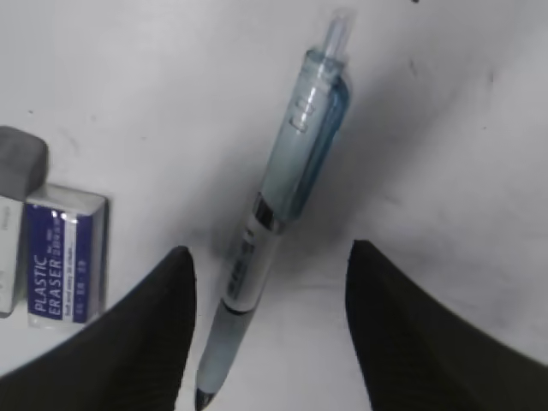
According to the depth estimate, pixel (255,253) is 14.1 centimeters from the camera.
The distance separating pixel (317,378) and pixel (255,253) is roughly 6.1 centimeters.
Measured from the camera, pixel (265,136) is 12.5 centimeters away.
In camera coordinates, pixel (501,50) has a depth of 11.3 centimeters.
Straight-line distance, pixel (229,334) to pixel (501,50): 12.7 centimeters.
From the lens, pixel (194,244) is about 14.3 centimeters away.
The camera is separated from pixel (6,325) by 16.2 centimeters.
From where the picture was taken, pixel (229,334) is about 15.7 centimeters away.
